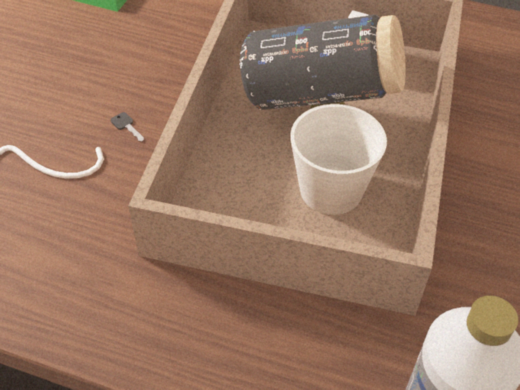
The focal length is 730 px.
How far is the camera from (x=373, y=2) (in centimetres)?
84.5

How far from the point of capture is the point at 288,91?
2.356ft

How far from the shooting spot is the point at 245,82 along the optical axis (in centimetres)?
72.5

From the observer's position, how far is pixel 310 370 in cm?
61.2

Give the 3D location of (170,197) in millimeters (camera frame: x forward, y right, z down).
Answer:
(713, -88, 2)

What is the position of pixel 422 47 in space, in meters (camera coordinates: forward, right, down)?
(0.876, 0.196, -0.178)

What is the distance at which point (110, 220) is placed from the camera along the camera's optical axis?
710 millimetres

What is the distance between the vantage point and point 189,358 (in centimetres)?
61.8

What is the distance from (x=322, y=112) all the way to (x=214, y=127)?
0.140 metres

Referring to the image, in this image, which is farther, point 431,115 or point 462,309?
point 431,115

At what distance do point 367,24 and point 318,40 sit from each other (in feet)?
0.160

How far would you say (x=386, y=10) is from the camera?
850 mm

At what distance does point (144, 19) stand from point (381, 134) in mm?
384

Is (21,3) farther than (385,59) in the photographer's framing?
Yes

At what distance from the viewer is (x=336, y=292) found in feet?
2.129

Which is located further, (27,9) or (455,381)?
(27,9)

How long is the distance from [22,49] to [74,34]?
0.064 m
